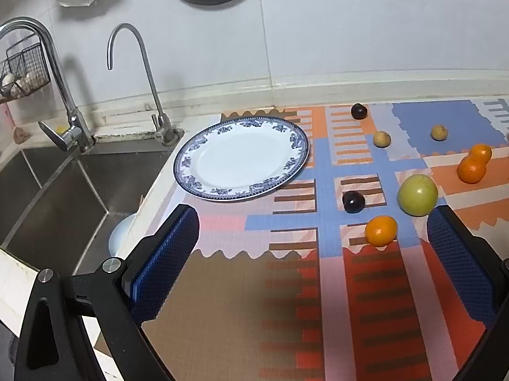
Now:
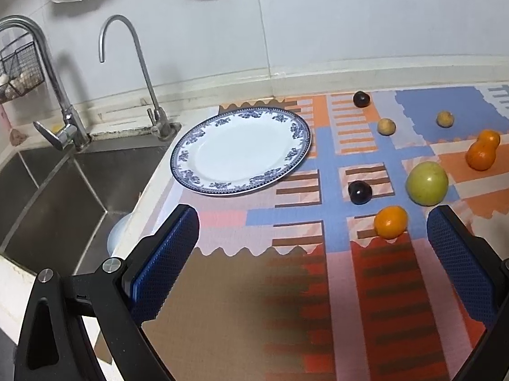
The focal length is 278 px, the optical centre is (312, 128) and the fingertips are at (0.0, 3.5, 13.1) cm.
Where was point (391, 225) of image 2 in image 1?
[381, 233]
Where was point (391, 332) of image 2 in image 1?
[378, 335]
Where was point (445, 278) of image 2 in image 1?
[431, 285]
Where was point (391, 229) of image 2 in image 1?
[381, 237]
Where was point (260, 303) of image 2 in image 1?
[258, 304]
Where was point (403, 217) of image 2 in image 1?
[393, 226]
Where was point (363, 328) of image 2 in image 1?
[351, 330]
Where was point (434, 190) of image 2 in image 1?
[424, 202]
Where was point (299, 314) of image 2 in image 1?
[293, 315]
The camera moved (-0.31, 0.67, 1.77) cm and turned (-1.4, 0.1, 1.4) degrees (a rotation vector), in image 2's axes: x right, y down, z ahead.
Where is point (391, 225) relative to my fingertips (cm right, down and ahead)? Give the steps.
In image 1: (381, 233)
Lens distortion: small
Corrected for the turn = (381, 233) rotated by (1.4, -0.1, -1.4) degrees = (382, 224)
Disparity in x = 382 − 391 = -9 px, too small to triangulate
Depth ≈ 24.5 cm
Right of the camera ≈ 7.5 cm
Down from the camera ≈ 9.2 cm
From the fingertips = (right, down, depth) − fingertips = (7.5, 9.2, 24.5) − (0.0, 3.5, 13.1) = (7.5, 5.7, 11.4) cm
Between the fingers? no
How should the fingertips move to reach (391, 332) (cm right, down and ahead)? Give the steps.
In image 1: (378, 335)
Lens distortion: too large to triangulate
Depth ≈ 17.1 cm
Right of the camera ≈ 6.3 cm
Down from the camera ≈ 16.4 cm
From the fingertips = (right, down, depth) − fingertips = (6.3, 16.4, 17.1) − (0.0, 3.5, 13.1) = (6.3, 12.9, 4.0) cm
Between the fingers? no
